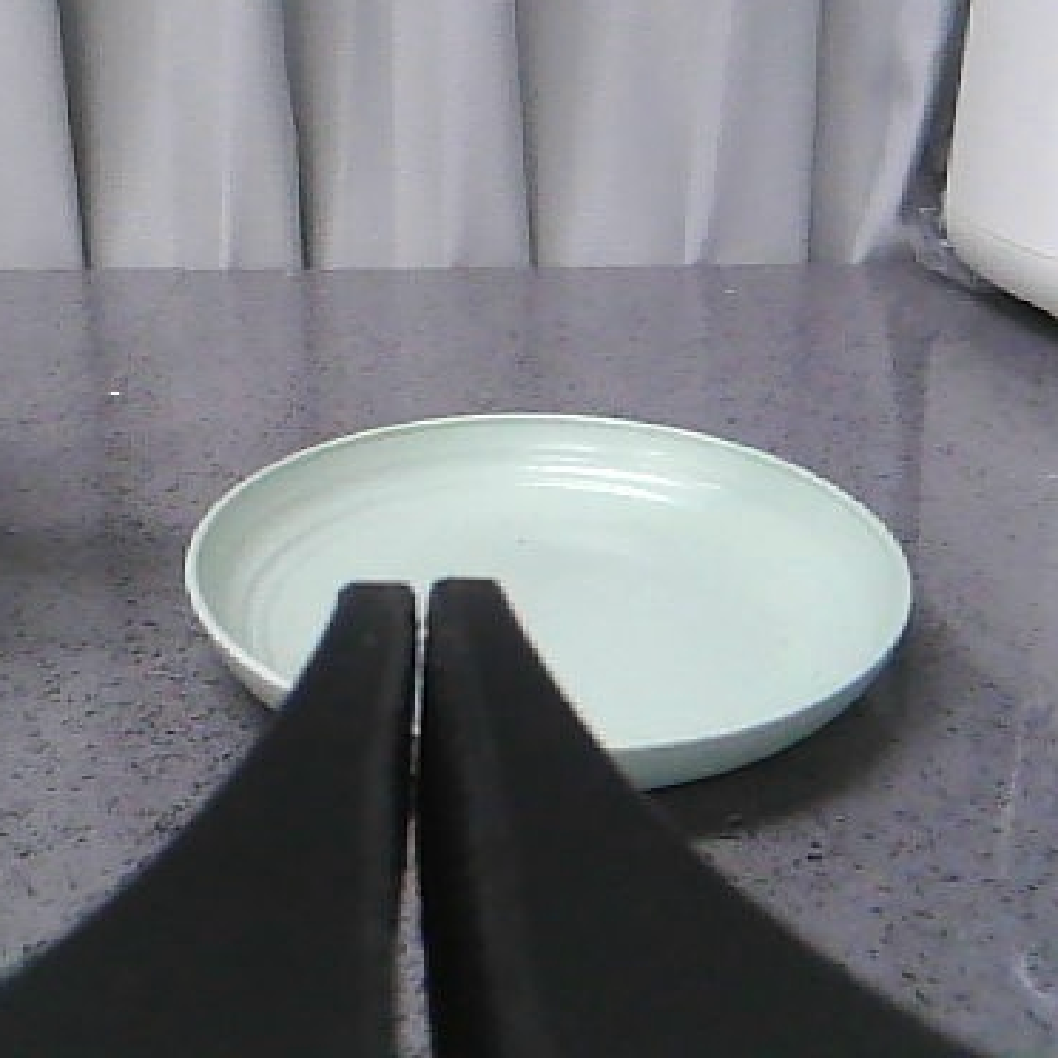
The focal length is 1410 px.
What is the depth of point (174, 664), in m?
0.392
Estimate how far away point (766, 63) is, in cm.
75.2
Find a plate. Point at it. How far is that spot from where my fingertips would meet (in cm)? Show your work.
Where the fingertips would meet: pixel (425, 685), depth: about 12.0 cm
Plate: pixel (712, 601), depth: about 40.5 cm
Ahead = object depth - fingertip depth = 40.5 - 12.0 = 28.5 cm
Right of the fingertips: about 8.2 cm
Down from the fingertips: about 4.7 cm
Total distance = sqrt(ahead^2 + right^2 + down^2) = sqrt(28.5^2 + 8.2^2 + 4.7^2) = 30.0 cm
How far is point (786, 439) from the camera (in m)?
0.545
